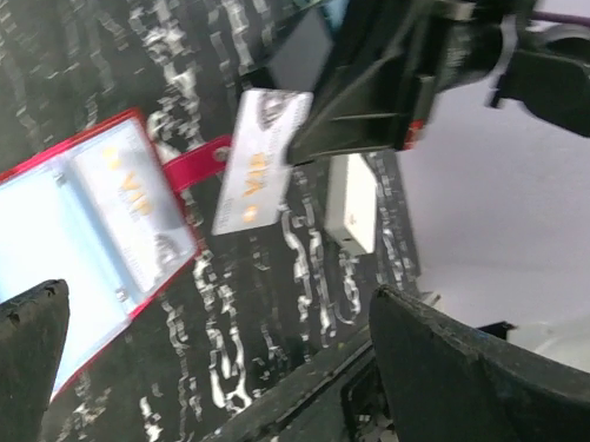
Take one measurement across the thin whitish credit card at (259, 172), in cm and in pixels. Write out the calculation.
True size ~ 8.5 cm
Edge pixels: (247, 229), (278, 91)
Size in the image = sqrt((278 - 247)**2 + (229 - 91)**2) = 141 px
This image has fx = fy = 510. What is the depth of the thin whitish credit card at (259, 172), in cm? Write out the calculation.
Depth = focal length * true size / size in the image = 510 * 8.5 / 141 = 30.7 cm
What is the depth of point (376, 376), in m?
0.546
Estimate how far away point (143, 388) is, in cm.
29.4
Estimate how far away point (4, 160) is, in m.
0.246
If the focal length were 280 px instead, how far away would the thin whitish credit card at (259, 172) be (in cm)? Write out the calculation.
Depth = focal length * true size / size in the image = 280 * 8.5 / 141 = 16.9 cm
